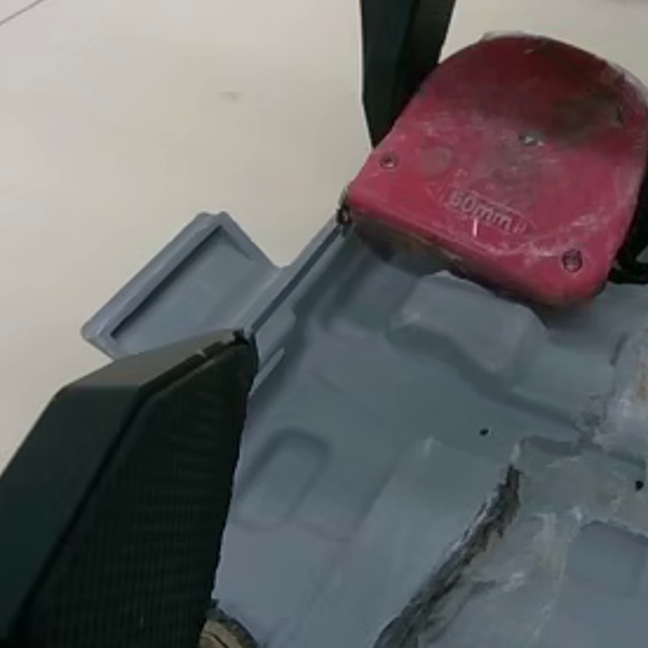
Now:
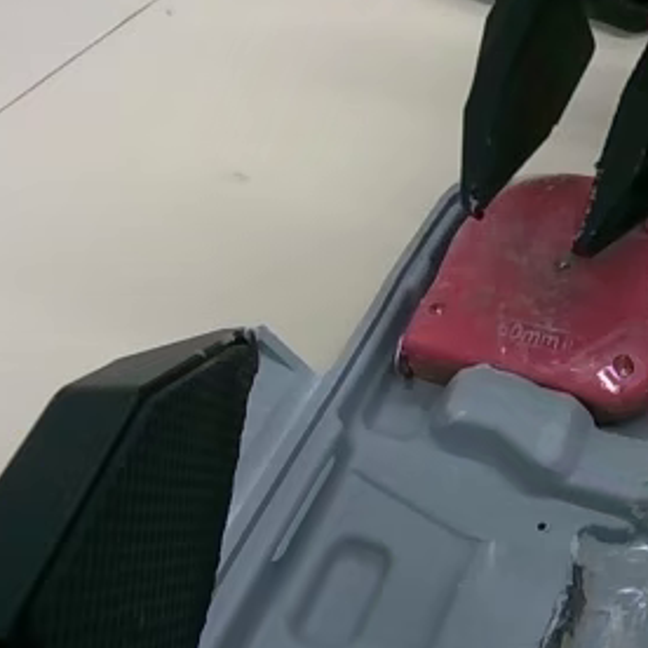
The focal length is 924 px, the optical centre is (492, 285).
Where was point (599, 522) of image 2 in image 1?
[543, 433]
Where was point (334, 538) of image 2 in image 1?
[277, 429]
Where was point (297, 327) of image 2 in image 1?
[269, 236]
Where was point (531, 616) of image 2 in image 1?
[460, 511]
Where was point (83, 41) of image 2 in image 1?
out of view
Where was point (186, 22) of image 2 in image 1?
out of view
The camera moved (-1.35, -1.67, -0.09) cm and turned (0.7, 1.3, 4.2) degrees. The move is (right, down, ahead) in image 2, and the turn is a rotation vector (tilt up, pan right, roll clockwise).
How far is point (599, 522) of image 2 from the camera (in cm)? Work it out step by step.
Same point in image 1: (543, 433)
Lens distortion: small
With the camera's turn undone = (543, 433) rotated by (-0.7, -1.3, -4.2) degrees = (533, 441)
Shift in y = 441 - 522 = -81 px
Pixels from centre = 441 - 285 = 156 px
Depth = (focal length * move down - pixels from centre * move ahead) / shift = (924 * (-1.67) - 156 * (-0.09)) / (-81) = (-1543.08 - (-14.04)) / (-81) = -1529.04 / (-81) = 18.9 cm
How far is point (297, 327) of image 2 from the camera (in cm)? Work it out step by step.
Same point in image 1: (269, 236)
Lens distortion: small
With the camera's turn undone = (269, 236) rotated by (-0.7, -1.3, -4.2) degrees = (244, 264)
Shift in y = 264 - 327 = -63 px
Pixels from centre = 264 - 285 = -21 px
Depth = (focal length * move down - pixels from centre * move ahead) / shift = (924 * (-1.67) - (-21) * (-0.09)) / (-63) = (-1543.08 - 1.89) / (-63) = -1544.97 / (-63) = 24.5 cm
